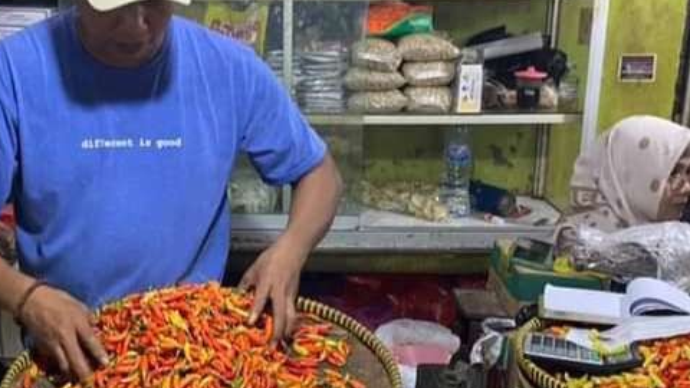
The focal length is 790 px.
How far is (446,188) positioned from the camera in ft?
11.6

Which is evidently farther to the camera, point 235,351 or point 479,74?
point 479,74

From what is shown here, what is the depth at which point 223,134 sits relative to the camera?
5.74ft

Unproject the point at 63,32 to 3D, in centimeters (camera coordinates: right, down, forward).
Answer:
(-60, -34, 163)

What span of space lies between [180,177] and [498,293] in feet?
4.48

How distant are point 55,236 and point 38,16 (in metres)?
1.72

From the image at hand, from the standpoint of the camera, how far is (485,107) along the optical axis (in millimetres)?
3374

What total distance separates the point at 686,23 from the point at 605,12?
1.39 feet

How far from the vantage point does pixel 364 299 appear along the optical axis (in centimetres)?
357

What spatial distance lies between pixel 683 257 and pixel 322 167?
4.04 ft

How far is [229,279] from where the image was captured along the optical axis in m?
3.22

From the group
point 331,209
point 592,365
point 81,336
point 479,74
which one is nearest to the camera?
point 81,336

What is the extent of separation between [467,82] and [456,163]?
385 mm

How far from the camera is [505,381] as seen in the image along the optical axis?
177cm

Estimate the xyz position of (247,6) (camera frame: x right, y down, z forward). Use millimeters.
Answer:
(-383, -741, 3114)

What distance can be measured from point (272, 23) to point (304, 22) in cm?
13

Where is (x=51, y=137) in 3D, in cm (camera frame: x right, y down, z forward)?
(-60, -12, 158)

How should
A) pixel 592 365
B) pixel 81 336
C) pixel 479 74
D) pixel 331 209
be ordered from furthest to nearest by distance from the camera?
pixel 479 74
pixel 331 209
pixel 592 365
pixel 81 336

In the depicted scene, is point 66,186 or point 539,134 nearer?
point 66,186

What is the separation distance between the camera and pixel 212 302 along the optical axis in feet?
4.73

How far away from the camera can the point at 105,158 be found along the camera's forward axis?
1.61m

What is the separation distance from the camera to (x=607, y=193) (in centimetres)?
297

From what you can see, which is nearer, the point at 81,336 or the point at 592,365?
the point at 81,336
